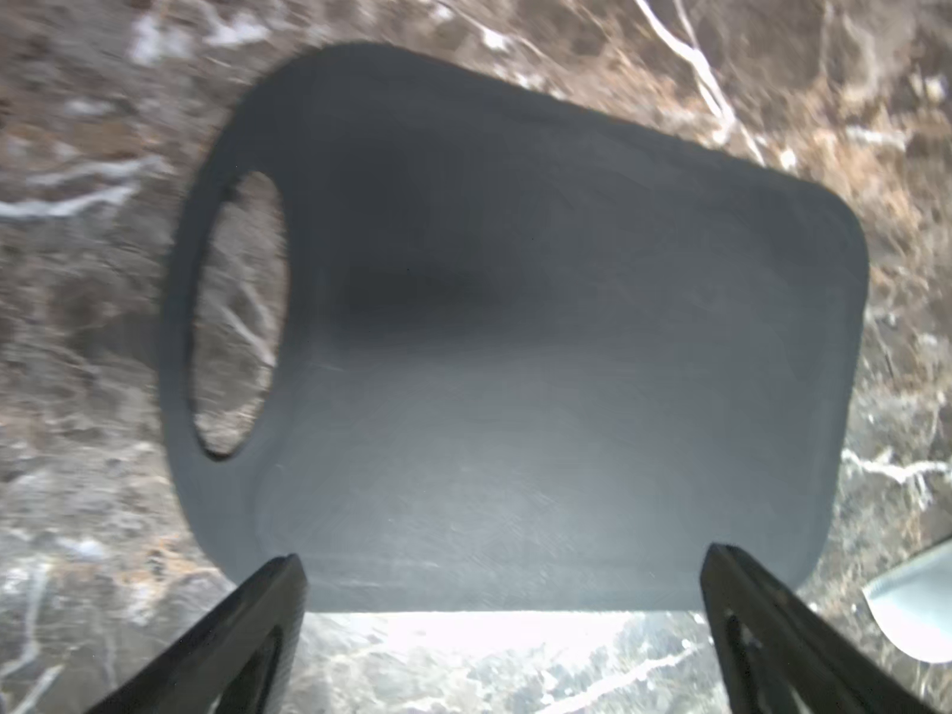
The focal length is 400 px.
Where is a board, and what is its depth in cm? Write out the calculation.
Location: (548, 340)
Edge pixels: (163, 297), (847, 410)
Apparent span = √((847 - 163)² + (410 - 297)²) = 693 px
Actual span ≈ 32.3 cm
Distance from the camera = focal length · actual span / apparent span = 400 · 32.3 / 693 = 18.6 cm
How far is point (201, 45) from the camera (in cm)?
14.2
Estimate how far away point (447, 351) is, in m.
0.166
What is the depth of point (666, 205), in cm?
18.5
